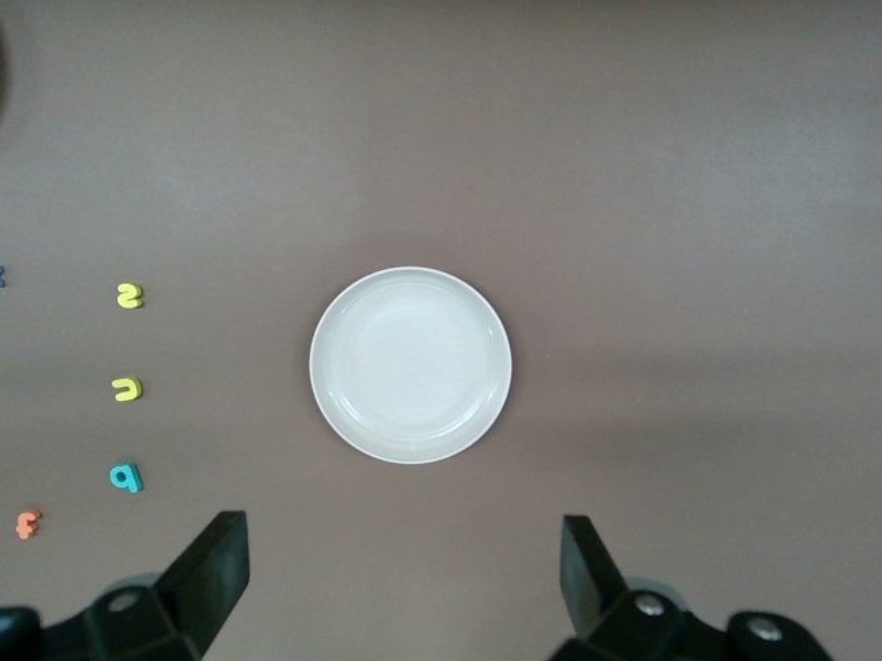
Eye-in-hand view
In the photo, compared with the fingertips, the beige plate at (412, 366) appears higher.
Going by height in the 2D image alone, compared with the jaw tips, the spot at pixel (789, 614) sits lower.
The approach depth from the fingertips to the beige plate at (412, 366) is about 0.379 m.
